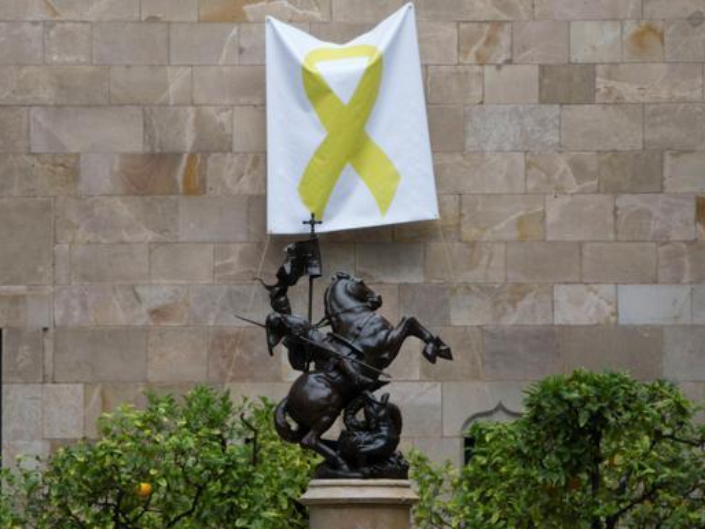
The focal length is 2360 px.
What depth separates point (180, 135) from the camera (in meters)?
26.9

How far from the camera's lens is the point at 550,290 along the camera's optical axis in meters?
26.8

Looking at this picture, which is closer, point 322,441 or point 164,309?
point 322,441

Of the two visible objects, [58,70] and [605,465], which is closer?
[605,465]

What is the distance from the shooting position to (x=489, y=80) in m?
26.9

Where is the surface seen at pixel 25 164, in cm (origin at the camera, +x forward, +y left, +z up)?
(2691, 372, 114)

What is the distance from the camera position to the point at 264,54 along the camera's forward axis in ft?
88.3

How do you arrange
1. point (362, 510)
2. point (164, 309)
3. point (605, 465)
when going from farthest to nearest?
point (164, 309)
point (605, 465)
point (362, 510)

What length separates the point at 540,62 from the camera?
2694 cm

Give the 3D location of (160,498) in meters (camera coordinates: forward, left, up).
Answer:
(22.48, 1.83, -2.22)

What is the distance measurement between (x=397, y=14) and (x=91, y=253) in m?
4.40

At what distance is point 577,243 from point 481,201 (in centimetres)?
120

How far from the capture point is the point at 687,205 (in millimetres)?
26825

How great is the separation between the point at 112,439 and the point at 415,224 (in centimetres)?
544

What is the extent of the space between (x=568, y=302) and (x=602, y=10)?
3.38 meters

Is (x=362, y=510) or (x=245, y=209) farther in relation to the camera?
(x=245, y=209)

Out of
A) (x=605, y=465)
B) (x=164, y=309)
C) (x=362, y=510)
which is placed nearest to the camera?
(x=362, y=510)

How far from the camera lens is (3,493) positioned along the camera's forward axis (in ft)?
83.4

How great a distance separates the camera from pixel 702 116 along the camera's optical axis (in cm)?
2692

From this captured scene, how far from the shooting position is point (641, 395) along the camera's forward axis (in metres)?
22.1

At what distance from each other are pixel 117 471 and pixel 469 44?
7.32 m

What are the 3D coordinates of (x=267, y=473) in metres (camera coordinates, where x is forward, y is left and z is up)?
(22.75, 0.82, -2.01)

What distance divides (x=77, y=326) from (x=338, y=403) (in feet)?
28.4
